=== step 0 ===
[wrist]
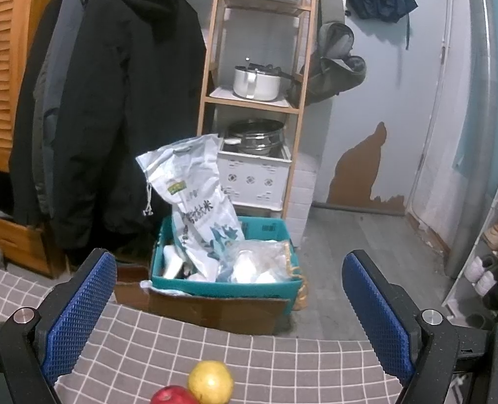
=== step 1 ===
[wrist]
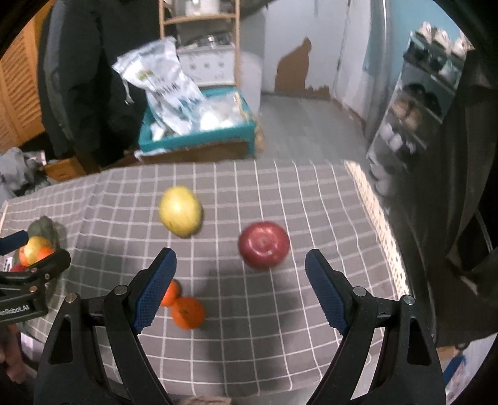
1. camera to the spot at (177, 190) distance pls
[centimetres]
28.9
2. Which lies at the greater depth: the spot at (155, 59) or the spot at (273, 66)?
spot at (273, 66)
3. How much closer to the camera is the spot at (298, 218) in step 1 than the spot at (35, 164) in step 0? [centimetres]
31.9
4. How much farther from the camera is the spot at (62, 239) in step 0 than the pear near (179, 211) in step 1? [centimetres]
41.6
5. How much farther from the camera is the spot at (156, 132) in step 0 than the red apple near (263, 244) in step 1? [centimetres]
47.3
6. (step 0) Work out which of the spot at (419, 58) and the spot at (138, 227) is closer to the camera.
spot at (138, 227)
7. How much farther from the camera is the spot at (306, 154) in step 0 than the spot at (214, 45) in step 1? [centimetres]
60.0
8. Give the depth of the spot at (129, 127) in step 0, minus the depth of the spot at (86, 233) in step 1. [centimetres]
40.4
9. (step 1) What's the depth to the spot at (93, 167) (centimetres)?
79.1
